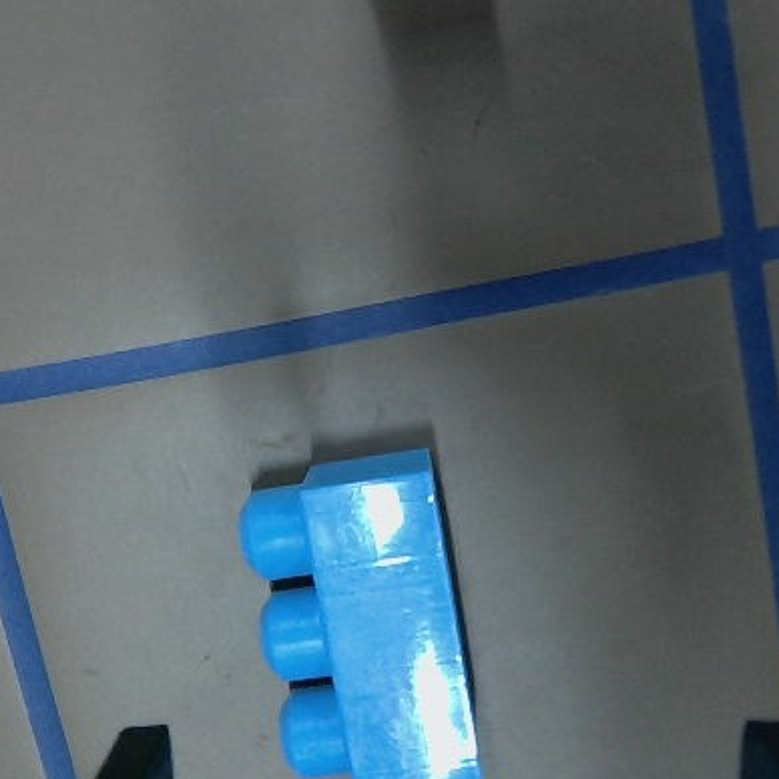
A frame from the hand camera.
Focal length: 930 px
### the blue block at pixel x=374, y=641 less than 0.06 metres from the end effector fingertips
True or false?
False.

